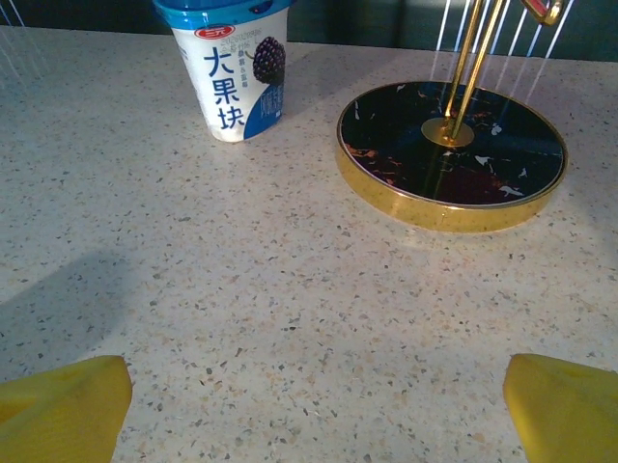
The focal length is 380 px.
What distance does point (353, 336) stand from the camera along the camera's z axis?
18.3cm

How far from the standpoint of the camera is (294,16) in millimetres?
410

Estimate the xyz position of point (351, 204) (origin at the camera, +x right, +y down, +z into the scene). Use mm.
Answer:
(27, -20, 245)

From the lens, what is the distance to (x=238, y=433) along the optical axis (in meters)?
0.155

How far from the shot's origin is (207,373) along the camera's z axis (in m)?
0.172

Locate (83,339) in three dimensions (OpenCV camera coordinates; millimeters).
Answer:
(-111, 51, 184)

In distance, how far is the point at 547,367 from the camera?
80mm

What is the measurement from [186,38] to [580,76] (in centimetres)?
36.3

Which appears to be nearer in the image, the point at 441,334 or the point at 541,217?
the point at 441,334

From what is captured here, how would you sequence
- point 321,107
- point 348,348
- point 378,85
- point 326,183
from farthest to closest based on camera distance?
1. point 378,85
2. point 321,107
3. point 326,183
4. point 348,348

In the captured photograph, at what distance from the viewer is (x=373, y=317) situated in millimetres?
190

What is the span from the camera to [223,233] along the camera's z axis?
0.752ft

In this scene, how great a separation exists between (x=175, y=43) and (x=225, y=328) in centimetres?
37.1

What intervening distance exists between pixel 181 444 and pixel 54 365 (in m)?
0.075

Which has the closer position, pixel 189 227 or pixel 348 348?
pixel 348 348

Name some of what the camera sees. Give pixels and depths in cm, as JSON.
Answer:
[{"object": "blue-lidded yogurt cup", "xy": [232, 72], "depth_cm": 24.5}]

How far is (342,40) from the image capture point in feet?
1.377

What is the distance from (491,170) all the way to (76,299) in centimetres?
25.1
